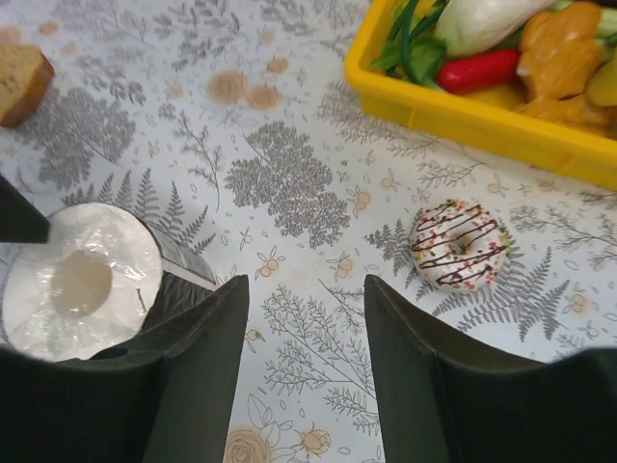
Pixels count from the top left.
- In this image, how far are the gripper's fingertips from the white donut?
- 170mm.
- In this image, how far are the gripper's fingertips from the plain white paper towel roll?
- 148mm.
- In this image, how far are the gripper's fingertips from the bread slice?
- 402mm.
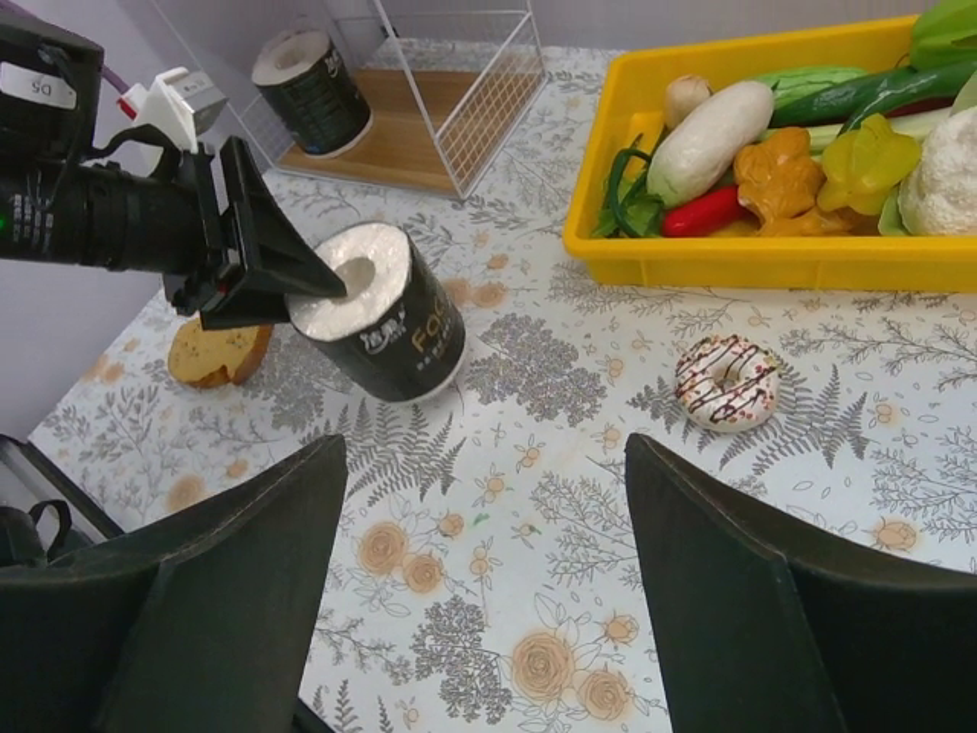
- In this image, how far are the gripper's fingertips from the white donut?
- 305mm.
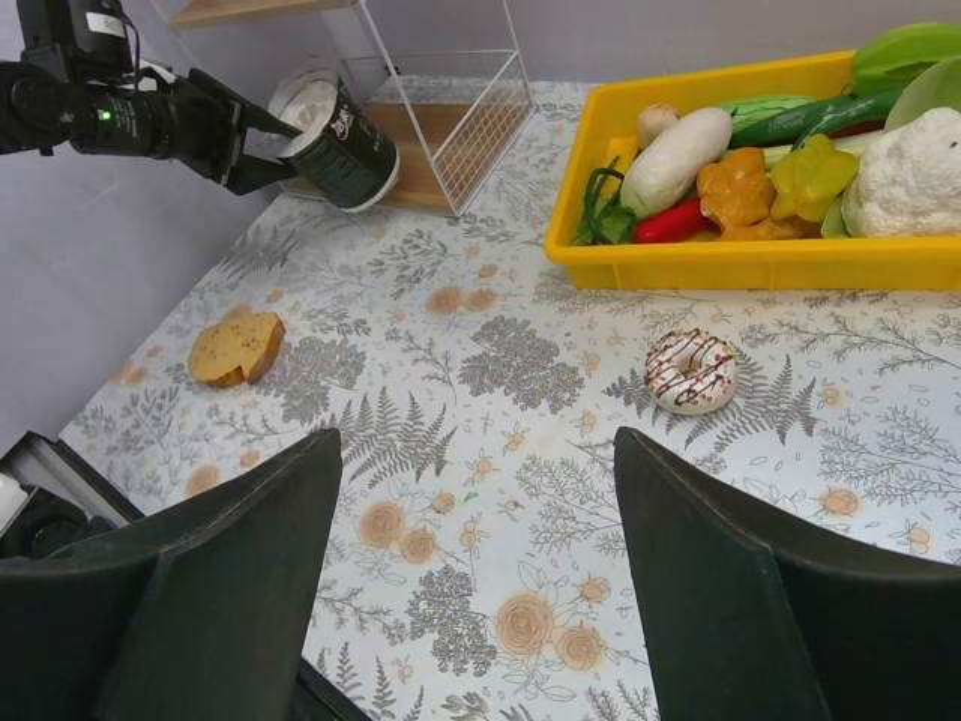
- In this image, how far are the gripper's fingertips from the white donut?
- 343mm.
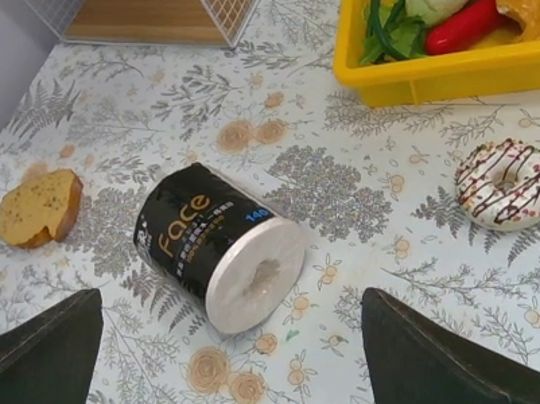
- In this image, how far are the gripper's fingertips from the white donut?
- 309mm.
